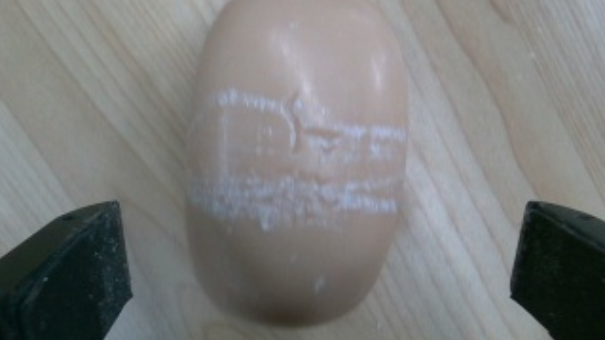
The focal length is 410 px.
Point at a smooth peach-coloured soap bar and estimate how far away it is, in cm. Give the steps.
Location: (296, 143)
Edge pixels: (188, 150), (404, 155)
Size in pixels = sqrt((404 - 188)^2 + (155 - 150)^2) = 216 px
Real size ≈ 5.4 cm
Distance from the camera = focal length * real size / size in pixels = 410 * 5.4 / 216 = 10.2 cm
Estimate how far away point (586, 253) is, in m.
0.073
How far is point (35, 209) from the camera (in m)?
0.119
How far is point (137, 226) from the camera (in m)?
0.122
